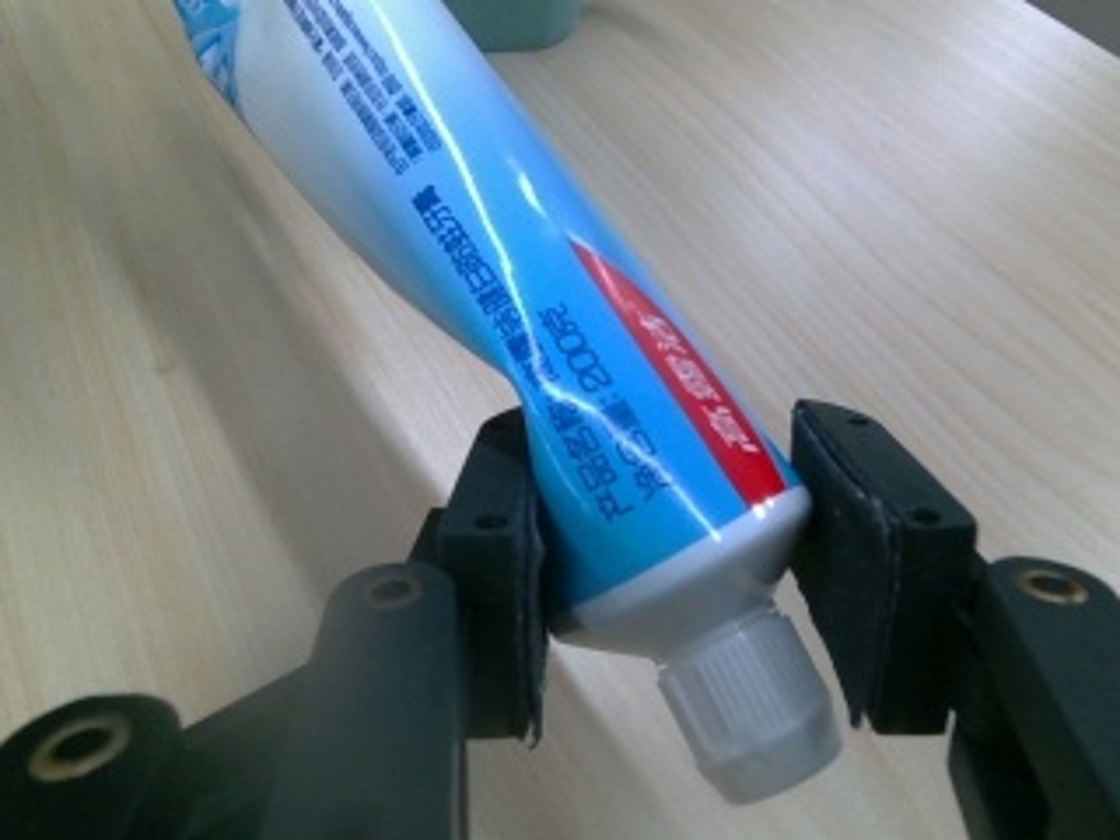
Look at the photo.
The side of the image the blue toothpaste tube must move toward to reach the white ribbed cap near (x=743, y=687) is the right.
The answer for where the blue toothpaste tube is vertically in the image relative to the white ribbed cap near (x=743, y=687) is up.
